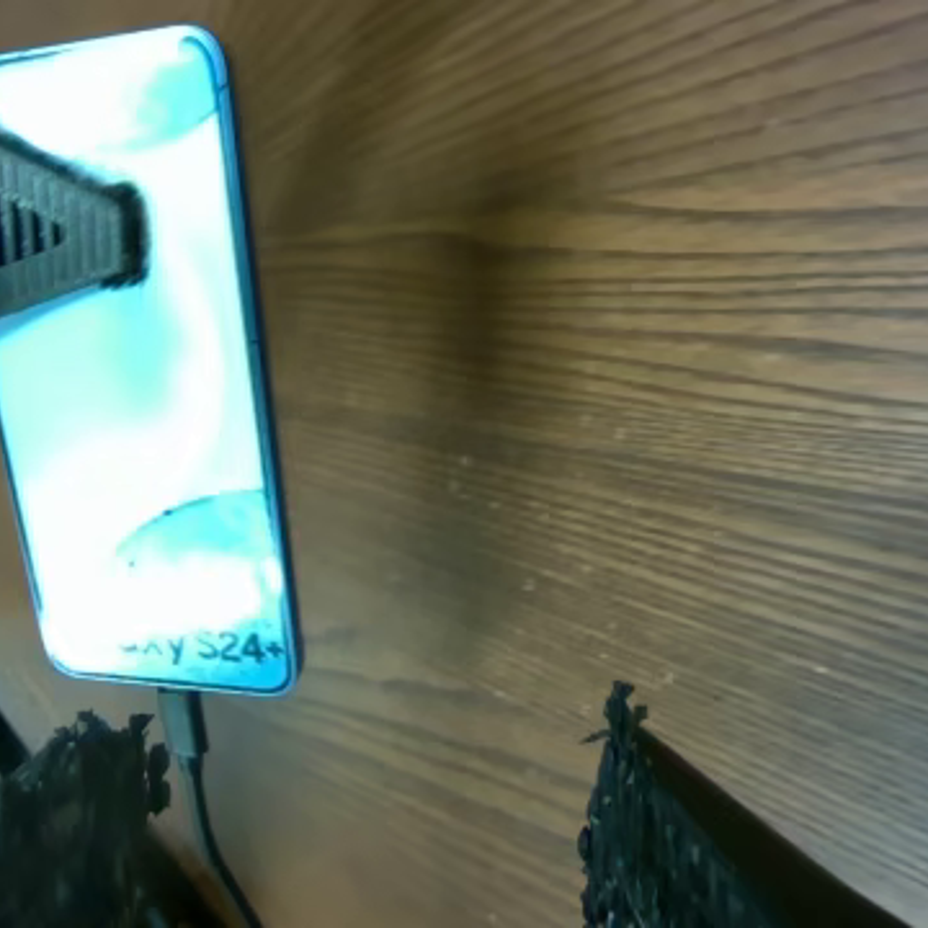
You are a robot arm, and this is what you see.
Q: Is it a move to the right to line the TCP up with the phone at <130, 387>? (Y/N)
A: N
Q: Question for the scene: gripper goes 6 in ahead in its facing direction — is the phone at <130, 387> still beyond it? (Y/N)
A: N
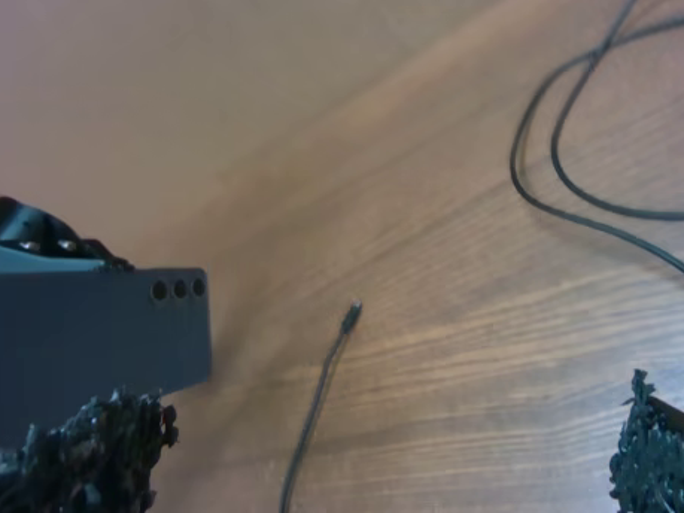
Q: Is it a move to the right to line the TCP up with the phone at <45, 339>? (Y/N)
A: N
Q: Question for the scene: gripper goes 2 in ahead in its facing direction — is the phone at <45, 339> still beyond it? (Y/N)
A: Y
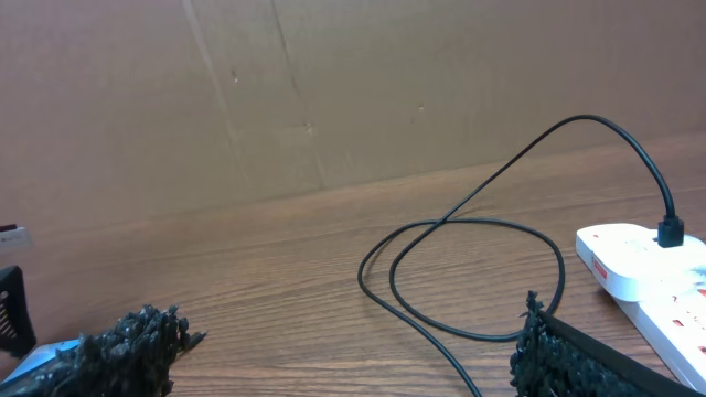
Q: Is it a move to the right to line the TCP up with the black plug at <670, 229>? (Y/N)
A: Y
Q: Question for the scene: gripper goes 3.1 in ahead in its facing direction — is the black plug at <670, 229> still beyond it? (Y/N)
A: Y
